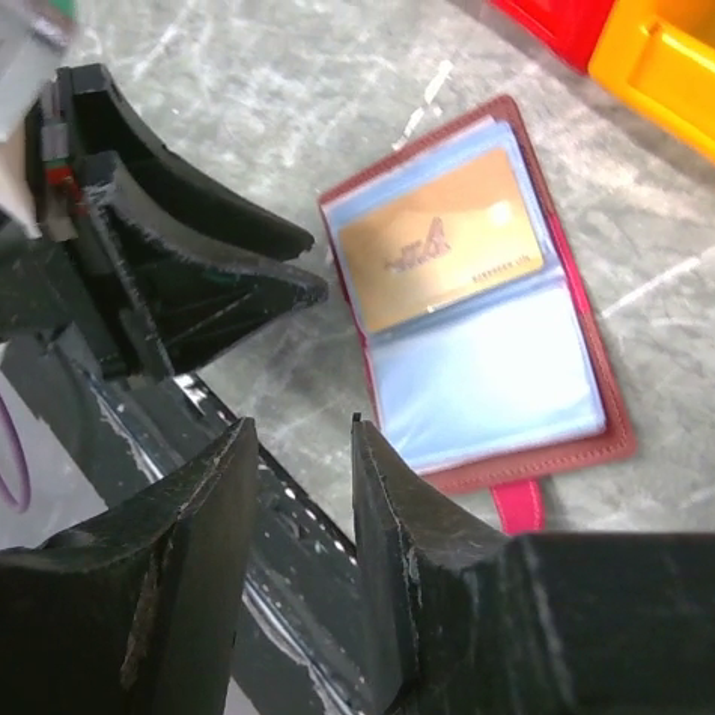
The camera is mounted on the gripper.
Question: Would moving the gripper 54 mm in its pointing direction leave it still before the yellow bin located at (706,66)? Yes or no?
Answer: yes

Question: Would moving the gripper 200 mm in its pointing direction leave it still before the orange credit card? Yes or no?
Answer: no

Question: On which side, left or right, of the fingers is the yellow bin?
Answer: right

